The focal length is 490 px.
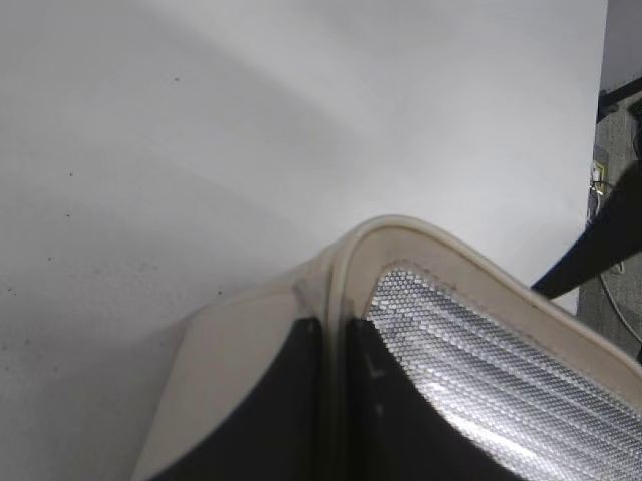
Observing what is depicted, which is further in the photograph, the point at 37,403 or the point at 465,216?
the point at 465,216

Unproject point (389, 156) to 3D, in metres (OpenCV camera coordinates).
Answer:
(0.045, -0.044, 0.324)

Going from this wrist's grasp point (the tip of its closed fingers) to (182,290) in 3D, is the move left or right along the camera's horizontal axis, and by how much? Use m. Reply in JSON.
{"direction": "left", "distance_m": 0.071}

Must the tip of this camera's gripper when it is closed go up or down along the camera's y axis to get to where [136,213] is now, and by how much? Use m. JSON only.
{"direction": "up", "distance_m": 0.037}

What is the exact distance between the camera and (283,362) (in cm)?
9.5

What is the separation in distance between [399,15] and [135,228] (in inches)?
9.49

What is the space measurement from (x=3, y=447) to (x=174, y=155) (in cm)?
14.9

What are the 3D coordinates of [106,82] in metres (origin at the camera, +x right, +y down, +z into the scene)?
(-0.109, -0.072, 0.254)

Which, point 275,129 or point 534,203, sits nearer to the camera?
point 275,129

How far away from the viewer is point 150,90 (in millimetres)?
264

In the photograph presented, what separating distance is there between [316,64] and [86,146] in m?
0.148

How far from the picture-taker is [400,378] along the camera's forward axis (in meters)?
0.090

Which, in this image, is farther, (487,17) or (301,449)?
(487,17)

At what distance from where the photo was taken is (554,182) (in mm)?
388

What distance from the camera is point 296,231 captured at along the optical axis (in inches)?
11.09

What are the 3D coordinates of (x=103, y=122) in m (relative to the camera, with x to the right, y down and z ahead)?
(-0.109, -0.051, 0.249)

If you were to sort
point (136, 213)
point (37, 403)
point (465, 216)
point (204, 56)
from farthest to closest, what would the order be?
point (465, 216) → point (204, 56) → point (136, 213) → point (37, 403)

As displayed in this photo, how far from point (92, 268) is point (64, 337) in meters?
0.032

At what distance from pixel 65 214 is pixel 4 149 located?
0.039m

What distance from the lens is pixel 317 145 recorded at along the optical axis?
30.2 cm

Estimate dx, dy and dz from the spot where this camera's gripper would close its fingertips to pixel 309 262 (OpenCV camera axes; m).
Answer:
(-0.009, -0.011, 0.155)

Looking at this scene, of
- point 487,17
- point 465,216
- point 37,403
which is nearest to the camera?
point 37,403

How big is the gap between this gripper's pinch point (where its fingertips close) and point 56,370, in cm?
15.3

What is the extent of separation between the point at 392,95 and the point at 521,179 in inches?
4.73

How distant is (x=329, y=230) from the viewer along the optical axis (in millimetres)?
291

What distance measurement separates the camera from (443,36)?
1.223ft

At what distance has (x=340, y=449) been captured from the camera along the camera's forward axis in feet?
0.321
